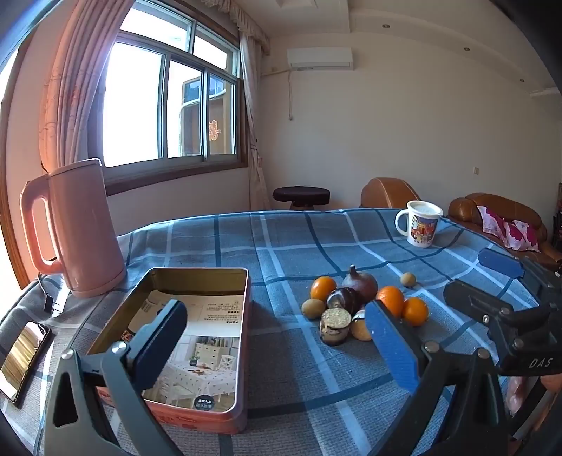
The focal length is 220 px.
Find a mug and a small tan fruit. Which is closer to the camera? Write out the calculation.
Mug: at (424, 214), depth ≈ 40.5 cm
Small tan fruit: at (313, 307), depth ≈ 24.7 cm
Depths: 24.7 < 40.5
Closer to the camera: small tan fruit
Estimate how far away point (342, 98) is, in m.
2.018
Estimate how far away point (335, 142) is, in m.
2.252
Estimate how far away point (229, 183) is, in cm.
208.2
